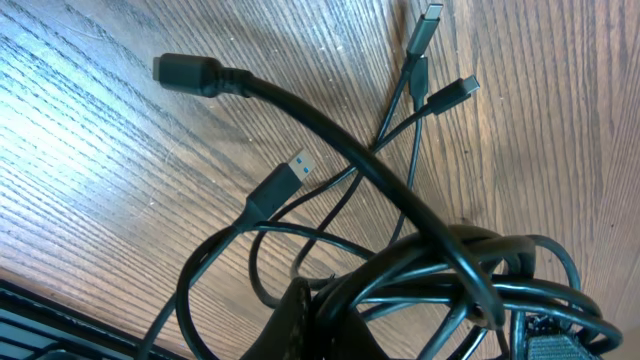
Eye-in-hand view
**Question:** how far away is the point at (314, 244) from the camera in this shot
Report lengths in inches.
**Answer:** It's 11.5 inches away.

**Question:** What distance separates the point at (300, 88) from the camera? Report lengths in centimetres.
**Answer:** 20.2 centimetres or so.

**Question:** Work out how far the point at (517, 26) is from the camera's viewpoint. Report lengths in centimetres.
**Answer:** Close to 21.3 centimetres.

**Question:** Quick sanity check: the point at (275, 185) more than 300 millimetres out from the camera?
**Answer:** no

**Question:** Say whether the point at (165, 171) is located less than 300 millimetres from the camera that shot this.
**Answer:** yes

